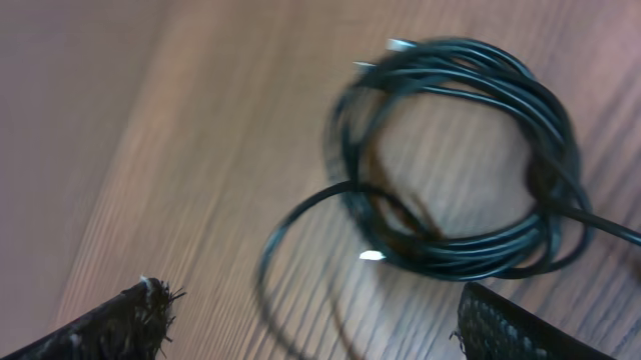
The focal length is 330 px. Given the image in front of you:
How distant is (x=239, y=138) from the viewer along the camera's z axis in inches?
11.24

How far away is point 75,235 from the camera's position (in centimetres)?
36.5

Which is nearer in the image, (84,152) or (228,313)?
(228,313)

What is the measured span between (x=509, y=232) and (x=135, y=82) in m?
0.39

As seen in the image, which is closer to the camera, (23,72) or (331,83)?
(331,83)

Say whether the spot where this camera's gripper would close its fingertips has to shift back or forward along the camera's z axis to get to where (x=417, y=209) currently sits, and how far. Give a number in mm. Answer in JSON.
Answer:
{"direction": "forward", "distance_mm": 114}

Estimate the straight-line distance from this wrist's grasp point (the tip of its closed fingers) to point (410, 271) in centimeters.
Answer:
12.6

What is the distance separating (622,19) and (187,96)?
1.091ft

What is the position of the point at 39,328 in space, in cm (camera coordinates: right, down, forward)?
(-31.8, 17.2, 36.9)

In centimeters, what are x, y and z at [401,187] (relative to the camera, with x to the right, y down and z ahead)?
(5.5, 0.6, 21.5)

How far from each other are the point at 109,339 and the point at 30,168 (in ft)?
1.12

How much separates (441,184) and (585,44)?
4.35 inches

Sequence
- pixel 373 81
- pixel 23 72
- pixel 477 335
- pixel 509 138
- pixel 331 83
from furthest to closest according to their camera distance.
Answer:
pixel 23 72 > pixel 331 83 > pixel 373 81 > pixel 509 138 > pixel 477 335

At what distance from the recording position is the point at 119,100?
356 millimetres

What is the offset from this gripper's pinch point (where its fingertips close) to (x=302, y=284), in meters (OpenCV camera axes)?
(-0.010, 0.042, 0.141)

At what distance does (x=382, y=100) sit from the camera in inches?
9.06

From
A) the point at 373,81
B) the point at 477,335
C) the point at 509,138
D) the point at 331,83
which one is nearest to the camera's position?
the point at 477,335

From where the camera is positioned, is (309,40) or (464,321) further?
(309,40)

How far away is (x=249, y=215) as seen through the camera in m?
0.27

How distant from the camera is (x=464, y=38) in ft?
0.68

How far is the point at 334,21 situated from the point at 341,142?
102 mm

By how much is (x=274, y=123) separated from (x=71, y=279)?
0.31m

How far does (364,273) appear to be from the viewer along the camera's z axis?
0.22m

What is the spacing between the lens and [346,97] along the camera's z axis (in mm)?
244

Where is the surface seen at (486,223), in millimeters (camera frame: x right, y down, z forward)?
(99, 26, 189)

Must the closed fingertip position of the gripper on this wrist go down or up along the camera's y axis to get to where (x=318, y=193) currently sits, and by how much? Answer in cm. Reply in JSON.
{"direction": "up", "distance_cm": 2.4}

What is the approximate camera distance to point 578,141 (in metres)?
0.18
